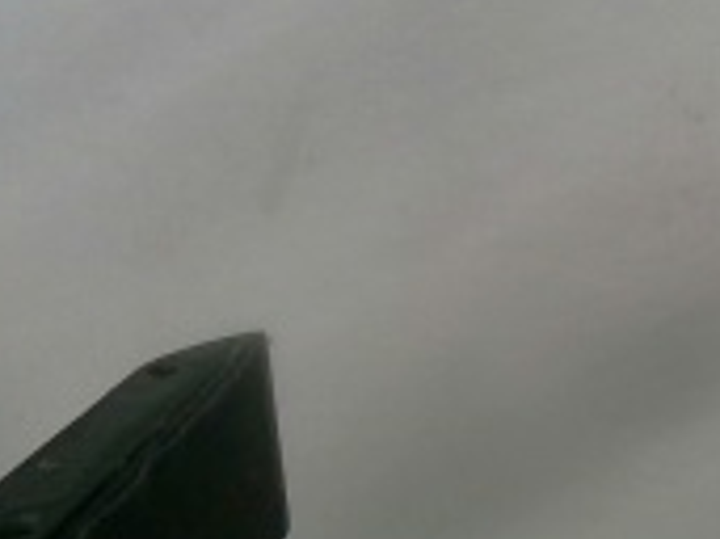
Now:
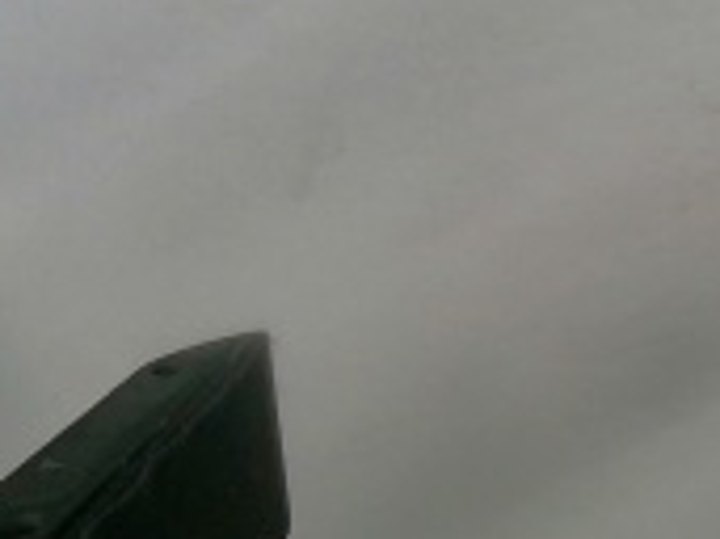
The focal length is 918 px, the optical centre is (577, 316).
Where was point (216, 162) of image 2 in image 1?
[184, 173]
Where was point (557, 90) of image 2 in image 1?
[537, 98]
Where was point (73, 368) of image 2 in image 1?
[39, 386]
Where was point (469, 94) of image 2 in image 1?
[445, 102]
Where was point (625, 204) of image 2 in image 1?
[607, 215]
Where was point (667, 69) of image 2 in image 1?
[649, 76]
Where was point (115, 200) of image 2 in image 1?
[80, 213]
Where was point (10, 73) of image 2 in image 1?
out of view
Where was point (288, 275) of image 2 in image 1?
[260, 290]
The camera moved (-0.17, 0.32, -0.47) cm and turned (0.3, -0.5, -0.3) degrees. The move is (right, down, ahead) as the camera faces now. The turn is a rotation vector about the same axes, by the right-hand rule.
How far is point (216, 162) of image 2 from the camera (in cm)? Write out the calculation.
Match in image 1: (184, 173)
Lens distortion: small
Without the rotation = (184, 173) rotated by (-0.3, 0.5, 0.3) degrees = (194, 176)
Parallax in x = 194 − 216 = -22 px
Pixels from centre = 194 − 577 = -383 px
Depth = (focal length × move right − pixels from centre × move ahead) ÷ parallax = (918 × (-0.17) − (-383) × (-0.47)) ÷ (-22) = (-156.06 − 180.01) ÷ (-22) = -336.07 ÷ (-22) = 15.3 cm
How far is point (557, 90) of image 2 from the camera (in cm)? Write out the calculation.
Match in image 1: (537, 98)
Lens distortion: small
Without the rotation = (537, 98) rotated by (-0.3, 0.5, 0.3) degrees = (546, 103)
Parallax in y = 103 − 90 = 13 px
Pixels from centre = 103 − 316 = -213 px
Depth = (focal length × move down − pixels from centre × move ahead) ÷ parallax = (918 × 0.32 − (-213) × (-0.47)) ÷ 13 = (293.76 − 100.11) ÷ 13 = 193.65 ÷ 13 = 14.9 cm
